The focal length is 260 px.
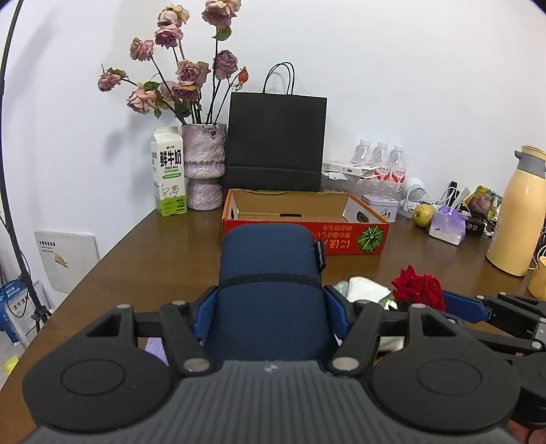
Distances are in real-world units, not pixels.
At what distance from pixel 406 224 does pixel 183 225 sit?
636 mm

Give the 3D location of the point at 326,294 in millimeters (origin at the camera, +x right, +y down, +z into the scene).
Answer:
(30, 36, 134)

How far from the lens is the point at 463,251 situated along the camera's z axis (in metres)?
0.534

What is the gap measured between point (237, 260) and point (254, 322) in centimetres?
4.6

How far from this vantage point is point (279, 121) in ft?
2.056

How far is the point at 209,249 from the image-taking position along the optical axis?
49.5 cm

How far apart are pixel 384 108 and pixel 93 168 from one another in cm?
104.4

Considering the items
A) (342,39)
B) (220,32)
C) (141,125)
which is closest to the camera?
(220,32)

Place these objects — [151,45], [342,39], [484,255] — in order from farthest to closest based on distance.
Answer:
[342,39]
[484,255]
[151,45]

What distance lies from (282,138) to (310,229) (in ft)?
0.977

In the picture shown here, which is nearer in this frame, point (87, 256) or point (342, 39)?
point (342, 39)

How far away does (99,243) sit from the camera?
86.4 centimetres

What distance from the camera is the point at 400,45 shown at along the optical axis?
622 mm

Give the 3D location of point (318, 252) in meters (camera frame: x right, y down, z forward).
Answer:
(0.031, 0.016, 0.165)

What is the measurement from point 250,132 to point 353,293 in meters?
0.510

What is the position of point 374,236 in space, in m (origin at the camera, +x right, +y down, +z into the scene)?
(0.209, 0.017, 0.490)

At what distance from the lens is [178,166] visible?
62.8 centimetres

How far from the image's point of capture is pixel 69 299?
0.298 m

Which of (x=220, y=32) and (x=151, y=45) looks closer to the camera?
(x=220, y=32)

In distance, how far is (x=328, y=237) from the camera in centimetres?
47.9

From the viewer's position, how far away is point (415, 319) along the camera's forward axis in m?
0.080

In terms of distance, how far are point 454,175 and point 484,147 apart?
0.222 metres

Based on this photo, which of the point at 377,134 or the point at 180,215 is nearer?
the point at 180,215
